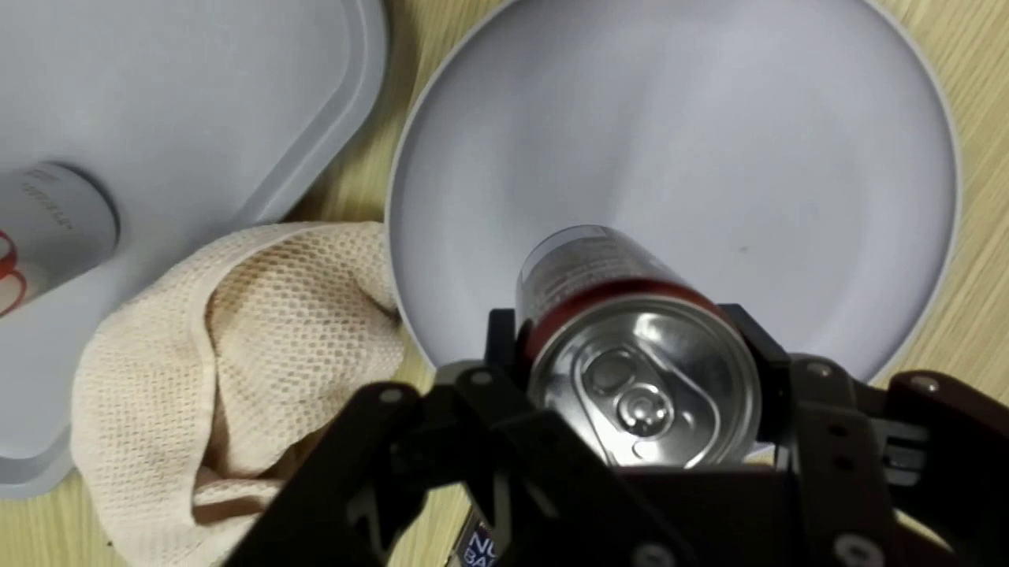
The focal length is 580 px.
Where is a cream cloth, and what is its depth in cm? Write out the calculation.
Location: (229, 361)
Edge pixels: (98, 512), (362, 222)
Apparent span = √((362 − 98)² + (512 − 222)²) = 392 px
Physical span ≈ 21.3 cm
Distance = focal length × physical span ÷ apparent span = 580 × 21.3 ÷ 392 = 31.5 cm
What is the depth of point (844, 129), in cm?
25.9
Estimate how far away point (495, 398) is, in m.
0.112
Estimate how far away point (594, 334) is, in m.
0.134
